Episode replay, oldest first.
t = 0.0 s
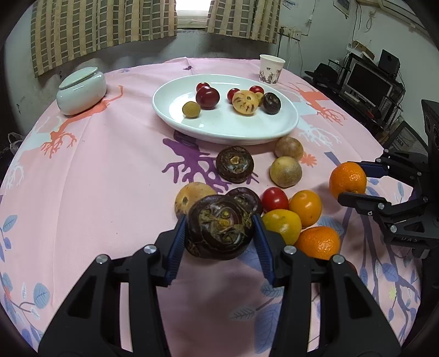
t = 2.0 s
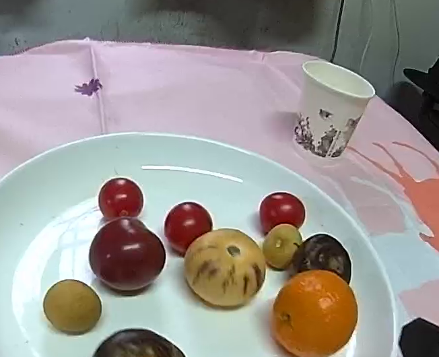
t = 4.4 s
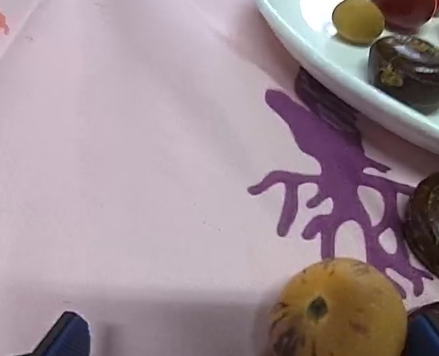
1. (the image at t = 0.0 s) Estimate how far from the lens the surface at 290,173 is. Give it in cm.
Approximately 18.2 cm.
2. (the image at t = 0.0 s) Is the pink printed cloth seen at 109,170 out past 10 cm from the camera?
Yes.
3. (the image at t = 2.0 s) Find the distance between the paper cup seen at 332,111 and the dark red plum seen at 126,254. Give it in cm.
Approximately 24.1 cm.
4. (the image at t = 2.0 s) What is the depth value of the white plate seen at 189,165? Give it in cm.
Approximately 31.6 cm.
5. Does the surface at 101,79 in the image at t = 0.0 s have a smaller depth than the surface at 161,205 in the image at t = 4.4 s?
No.
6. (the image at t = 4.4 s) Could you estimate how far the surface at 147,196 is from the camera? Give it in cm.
Approximately 15.8 cm.
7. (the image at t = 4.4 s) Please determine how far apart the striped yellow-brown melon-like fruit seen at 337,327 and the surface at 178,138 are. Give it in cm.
Approximately 10.5 cm.
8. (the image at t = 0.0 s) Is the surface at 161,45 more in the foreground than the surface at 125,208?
No.
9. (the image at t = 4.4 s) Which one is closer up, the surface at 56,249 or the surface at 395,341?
The surface at 395,341.
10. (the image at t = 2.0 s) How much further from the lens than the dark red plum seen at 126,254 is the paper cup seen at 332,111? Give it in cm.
Approximately 15.9 cm.
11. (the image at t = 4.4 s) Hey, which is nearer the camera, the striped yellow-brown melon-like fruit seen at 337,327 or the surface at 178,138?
The striped yellow-brown melon-like fruit seen at 337,327.
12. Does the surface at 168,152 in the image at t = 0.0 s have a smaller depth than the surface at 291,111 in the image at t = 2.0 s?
Yes.
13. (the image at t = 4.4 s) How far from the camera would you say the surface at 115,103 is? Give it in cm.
Approximately 18.6 cm.
